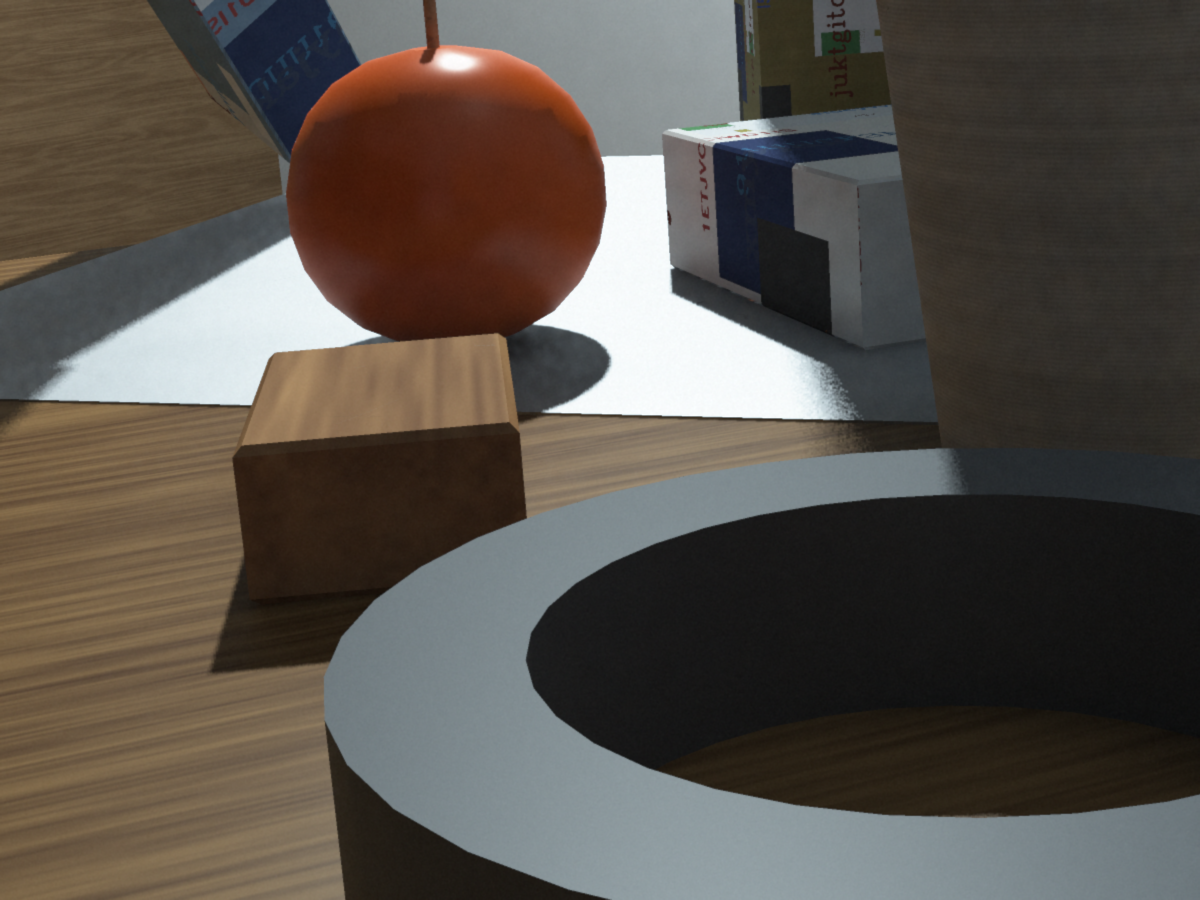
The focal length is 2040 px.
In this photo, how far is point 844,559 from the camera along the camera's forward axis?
217mm

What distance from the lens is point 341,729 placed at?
16.6 centimetres

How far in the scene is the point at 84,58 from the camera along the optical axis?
4.202 meters

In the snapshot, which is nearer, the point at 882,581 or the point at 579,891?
the point at 579,891

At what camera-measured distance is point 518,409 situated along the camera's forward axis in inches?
14.08

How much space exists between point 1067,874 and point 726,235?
1.027 feet

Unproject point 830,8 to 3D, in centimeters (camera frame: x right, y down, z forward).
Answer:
(5.8, -11.1, 51.1)

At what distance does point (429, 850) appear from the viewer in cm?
14.8

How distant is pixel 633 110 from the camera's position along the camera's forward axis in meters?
3.974

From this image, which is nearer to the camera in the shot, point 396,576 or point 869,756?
point 869,756

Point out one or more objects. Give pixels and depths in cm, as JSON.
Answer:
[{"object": "block", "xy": [374, 463], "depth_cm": 26.4}]

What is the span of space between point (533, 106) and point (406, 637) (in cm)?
21.7

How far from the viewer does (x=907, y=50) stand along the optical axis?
27.6cm

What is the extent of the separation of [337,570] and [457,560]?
6.5cm

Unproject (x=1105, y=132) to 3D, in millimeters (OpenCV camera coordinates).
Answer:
(64, -40, 257)

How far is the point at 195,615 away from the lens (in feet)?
0.877

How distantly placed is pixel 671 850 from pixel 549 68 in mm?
4018

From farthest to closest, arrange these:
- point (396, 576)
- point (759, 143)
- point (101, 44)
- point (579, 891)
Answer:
point (101, 44) → point (759, 143) → point (396, 576) → point (579, 891)
